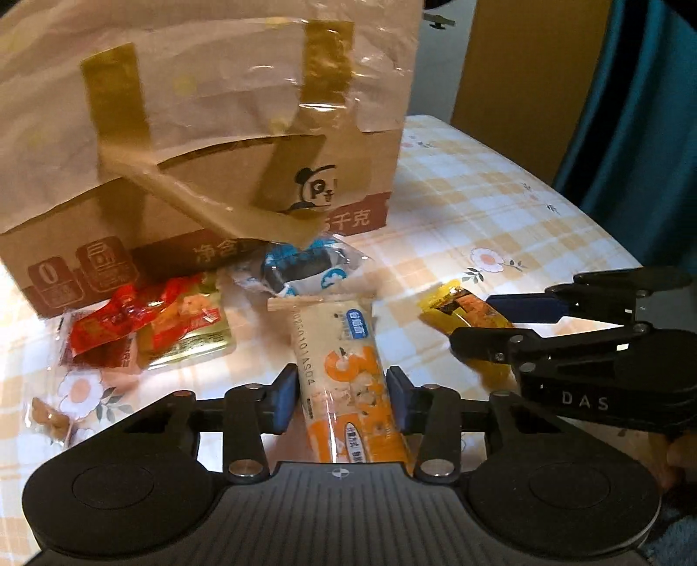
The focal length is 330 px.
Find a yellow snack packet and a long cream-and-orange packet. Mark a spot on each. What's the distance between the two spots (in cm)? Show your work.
Yellow snack packet: pixel (458, 305), depth: about 18.7 cm
Long cream-and-orange packet: pixel (336, 340), depth: about 14.1 cm
Gap across the image: about 7.3 cm
Depth gap = 18.7 - 14.1 = 4.6 cm
Distance = sqrt(gap across the image^2 + depth gap^2) = sqrt(7.3^2 + 4.6^2) = 8.6 cm
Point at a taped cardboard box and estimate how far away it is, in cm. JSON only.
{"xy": [196, 131], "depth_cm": 14.1}
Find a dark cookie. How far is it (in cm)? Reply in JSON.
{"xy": [301, 266], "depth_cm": 18.1}
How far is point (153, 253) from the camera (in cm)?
18.2
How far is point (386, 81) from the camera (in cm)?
16.5
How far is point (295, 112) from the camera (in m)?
0.158
